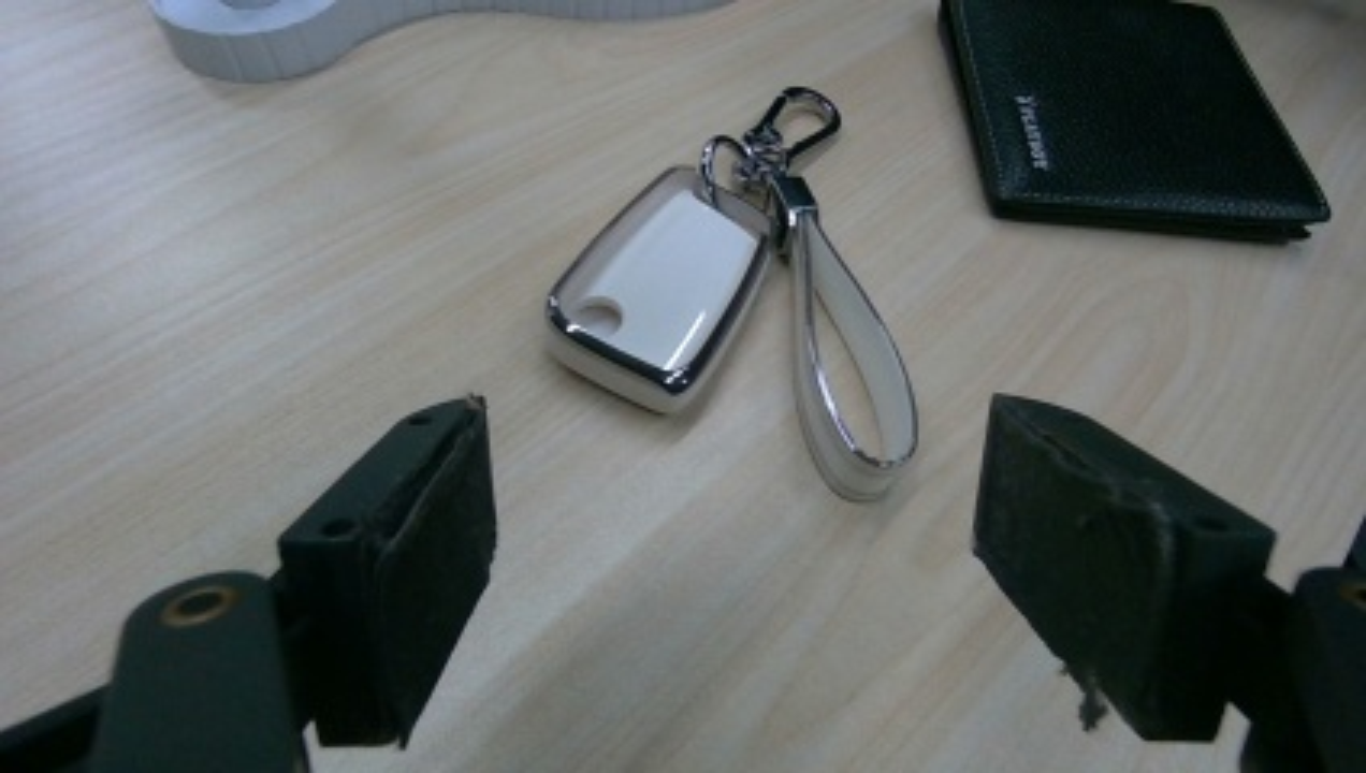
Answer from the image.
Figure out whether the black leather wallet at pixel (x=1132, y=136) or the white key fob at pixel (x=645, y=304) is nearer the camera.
white key fob

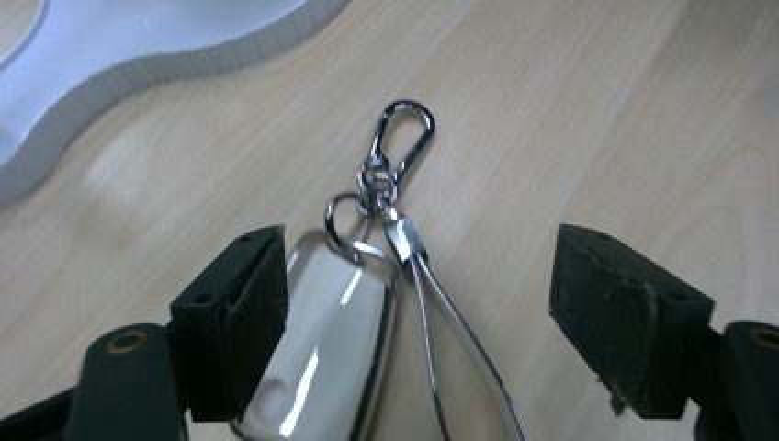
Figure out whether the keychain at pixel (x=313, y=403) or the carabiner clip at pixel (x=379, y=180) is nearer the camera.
keychain

